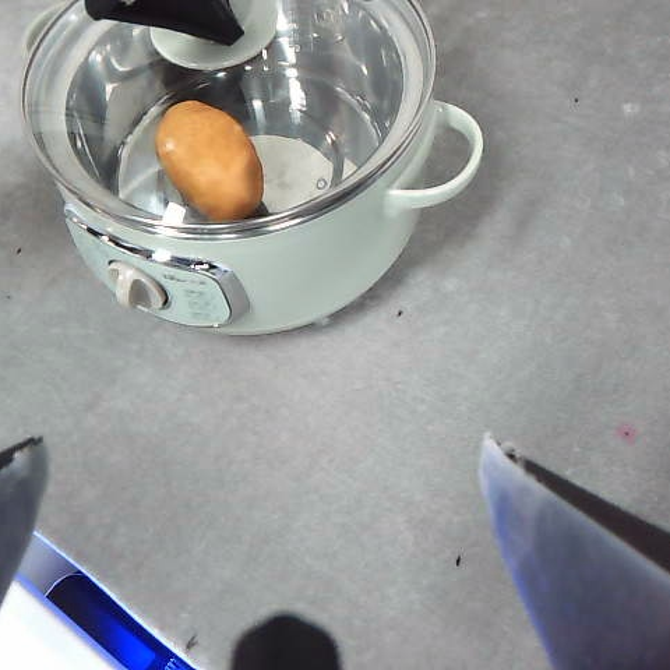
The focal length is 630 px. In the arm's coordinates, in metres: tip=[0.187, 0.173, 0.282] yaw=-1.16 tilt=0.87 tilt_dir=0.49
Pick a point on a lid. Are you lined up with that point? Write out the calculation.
Lid: at (330, 101)
Going straight down, the gripper lands at: (314, 596)
Offset right in the picture ≈ 0.021 m
Offset up in the picture ≈ 0.331 m
Picture right, in the arm's axes = (cos(yaw), sin(yaw)) = (cos(-1.16), sin(-1.16)) = (0.399, -0.917)
Picture up, in the arm's axes = (-sin(yaw), cos(yaw)) = (0.917, 0.399)
Move = offset right * picture right + offset up * picture up = 0.021 * (0.399, -0.917) + 0.331 * (0.917, 0.399) = (0.312, 0.113) m
New position = tip + move = (0.187, 0.173) + (0.312, 0.113) = (0.499, 0.286) m
Length of the move = sqrt(0.312^2 + 0.113^2) = 0.332 m
Lined up (within 0.02 m)? 0.332 >= 0.02, so no
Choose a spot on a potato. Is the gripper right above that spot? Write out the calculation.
Potato: at (208, 159)
Going straight down, the gripper lands at: (314, 596)
Offset right in the picture ≈ -0.056 m
Offset up in the picture ≈ 0.233 m
Picture right, in the arm's axes = (cos(yaw), sin(yaw)) = (cos(-1.16), sin(-1.16)) = (0.399, -0.917)
Picture up, in the arm's axes = (-sin(yaw), cos(yaw)) = (0.917, 0.399)
Move = offset right * picture right + offset up * picture up = -0.056 * (0.399, -0.917) + 0.233 * (0.917, 0.399) = (0.191, 0.144) m
New position = tip + move = (0.187, 0.173) + (0.191, 0.144) = (0.378, 0.317) m
Length of the move = sqrt(0.191^2 + 0.144^2) = 0.239 m
Lined up (within 0.02 m)? 0.239 >= 0.02, so no
